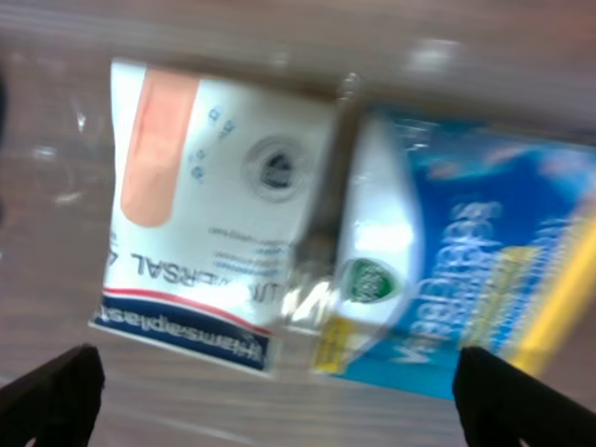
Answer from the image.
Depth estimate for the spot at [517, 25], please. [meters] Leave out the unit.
0.159
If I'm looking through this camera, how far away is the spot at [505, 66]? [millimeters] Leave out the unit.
163
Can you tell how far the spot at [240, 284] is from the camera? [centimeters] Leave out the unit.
14.5
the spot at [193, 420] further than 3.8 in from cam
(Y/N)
Y
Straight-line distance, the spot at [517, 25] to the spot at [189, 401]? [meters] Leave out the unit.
0.237
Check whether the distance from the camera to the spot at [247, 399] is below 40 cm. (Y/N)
Y
